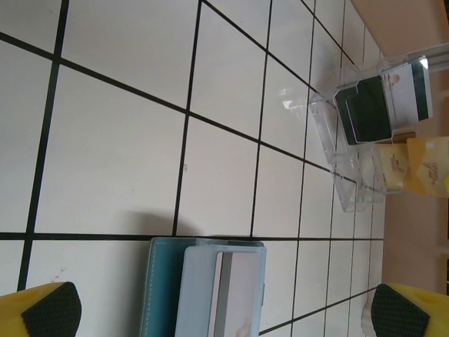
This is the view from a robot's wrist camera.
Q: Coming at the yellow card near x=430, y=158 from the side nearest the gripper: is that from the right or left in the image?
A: left
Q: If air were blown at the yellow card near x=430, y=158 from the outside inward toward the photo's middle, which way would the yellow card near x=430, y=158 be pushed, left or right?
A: left
